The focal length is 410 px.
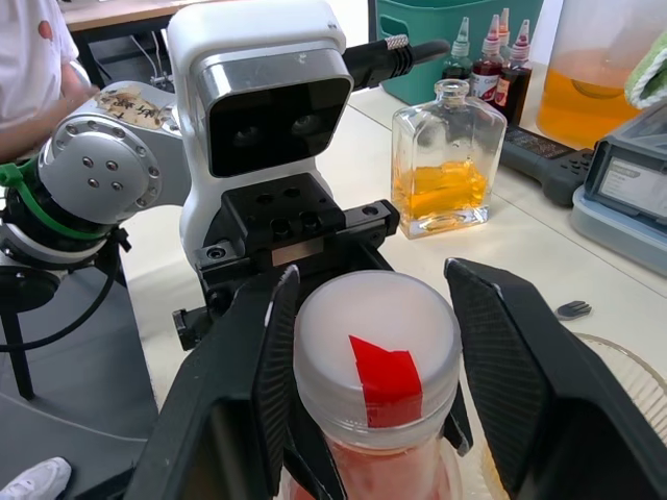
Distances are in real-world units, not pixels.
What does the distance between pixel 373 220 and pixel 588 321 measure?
0.870 feet

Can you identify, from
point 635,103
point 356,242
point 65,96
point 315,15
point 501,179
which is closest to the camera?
point 315,15

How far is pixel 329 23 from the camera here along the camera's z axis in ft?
0.356

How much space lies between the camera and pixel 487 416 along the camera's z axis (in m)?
0.078

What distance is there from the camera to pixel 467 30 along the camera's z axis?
1.656 feet

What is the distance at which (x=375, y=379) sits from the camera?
8.2 centimetres

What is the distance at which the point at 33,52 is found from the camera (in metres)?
0.932

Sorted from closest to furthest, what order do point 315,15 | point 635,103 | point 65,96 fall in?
point 315,15 < point 635,103 < point 65,96

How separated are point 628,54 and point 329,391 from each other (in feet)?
1.764

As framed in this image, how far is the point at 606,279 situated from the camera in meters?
0.359

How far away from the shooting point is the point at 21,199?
0.217 metres

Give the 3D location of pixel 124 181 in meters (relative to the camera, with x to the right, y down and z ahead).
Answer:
(-0.108, -0.032, 0.208)

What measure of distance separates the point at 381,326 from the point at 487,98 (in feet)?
1.785

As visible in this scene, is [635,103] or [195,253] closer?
[195,253]

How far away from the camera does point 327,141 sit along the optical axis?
0.143 meters

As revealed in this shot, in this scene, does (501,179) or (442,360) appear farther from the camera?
(501,179)

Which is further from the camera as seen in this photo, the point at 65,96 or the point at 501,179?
the point at 65,96

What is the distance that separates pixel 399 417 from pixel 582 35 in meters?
0.545

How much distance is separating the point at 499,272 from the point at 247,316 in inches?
2.08

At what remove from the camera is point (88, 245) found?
0.823 ft

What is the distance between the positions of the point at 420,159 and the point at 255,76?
0.965 ft

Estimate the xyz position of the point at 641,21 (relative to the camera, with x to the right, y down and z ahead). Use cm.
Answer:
(31.8, -23.2, 42.3)

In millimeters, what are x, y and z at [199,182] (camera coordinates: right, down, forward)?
(-47, -22, 142)
